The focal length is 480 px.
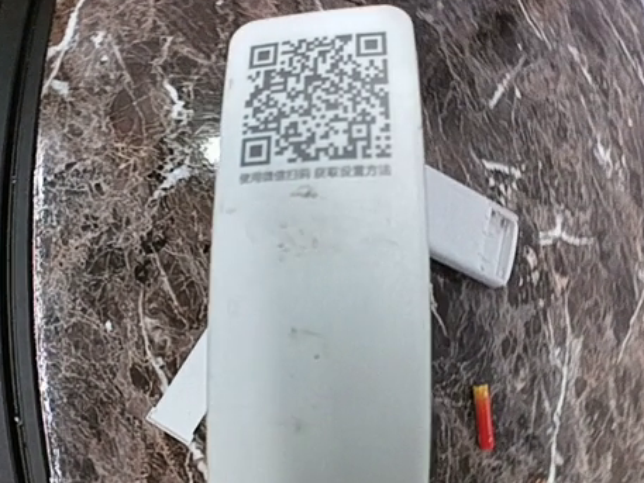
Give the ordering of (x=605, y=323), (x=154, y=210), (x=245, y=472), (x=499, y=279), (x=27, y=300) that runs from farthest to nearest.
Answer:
(x=605, y=323), (x=499, y=279), (x=154, y=210), (x=27, y=300), (x=245, y=472)

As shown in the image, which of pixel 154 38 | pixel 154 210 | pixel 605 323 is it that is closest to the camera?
pixel 154 210

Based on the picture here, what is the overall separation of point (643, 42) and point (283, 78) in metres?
0.645

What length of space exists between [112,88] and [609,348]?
41.8cm

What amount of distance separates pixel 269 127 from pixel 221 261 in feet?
0.076

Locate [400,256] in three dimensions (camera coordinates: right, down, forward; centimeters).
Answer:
(1.2, 0.2, 7.2)

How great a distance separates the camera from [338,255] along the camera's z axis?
2.83 inches

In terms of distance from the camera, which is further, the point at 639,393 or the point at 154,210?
the point at 639,393

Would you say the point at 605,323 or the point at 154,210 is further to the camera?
the point at 605,323

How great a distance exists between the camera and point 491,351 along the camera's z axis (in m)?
0.307

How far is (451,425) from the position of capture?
28.4 cm

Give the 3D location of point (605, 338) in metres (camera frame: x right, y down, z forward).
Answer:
(0.237, 0.078, 0.350)

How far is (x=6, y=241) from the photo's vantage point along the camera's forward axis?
22.2 centimetres

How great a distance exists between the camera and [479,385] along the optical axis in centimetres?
29.8

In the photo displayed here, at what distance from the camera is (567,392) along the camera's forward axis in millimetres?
323

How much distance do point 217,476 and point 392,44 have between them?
77 millimetres

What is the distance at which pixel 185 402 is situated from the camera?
23.5cm

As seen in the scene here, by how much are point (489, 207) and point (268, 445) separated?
0.918 ft

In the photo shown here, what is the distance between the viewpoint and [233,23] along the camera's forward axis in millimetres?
298

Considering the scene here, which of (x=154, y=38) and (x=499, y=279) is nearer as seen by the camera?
(x=154, y=38)

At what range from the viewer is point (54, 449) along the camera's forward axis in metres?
0.206

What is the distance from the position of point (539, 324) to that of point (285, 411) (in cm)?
30.9

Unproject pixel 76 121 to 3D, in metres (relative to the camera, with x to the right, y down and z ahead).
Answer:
(-0.141, -0.071, 0.249)
